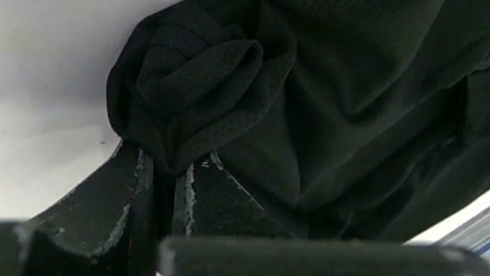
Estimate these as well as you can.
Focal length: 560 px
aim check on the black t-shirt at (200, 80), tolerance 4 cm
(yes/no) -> yes
